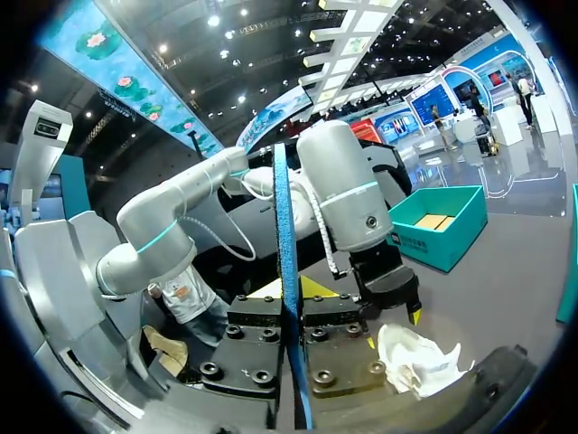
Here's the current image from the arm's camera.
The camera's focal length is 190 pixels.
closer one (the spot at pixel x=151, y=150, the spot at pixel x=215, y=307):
The spot at pixel x=215, y=307.
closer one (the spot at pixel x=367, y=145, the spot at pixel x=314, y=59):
The spot at pixel x=367, y=145.
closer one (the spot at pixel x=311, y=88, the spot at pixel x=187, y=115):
The spot at pixel x=187, y=115.
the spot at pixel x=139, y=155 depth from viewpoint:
5.1 m.
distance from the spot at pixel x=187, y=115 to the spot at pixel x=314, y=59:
4.4 m.
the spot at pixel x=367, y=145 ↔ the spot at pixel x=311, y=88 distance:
4.8 m.
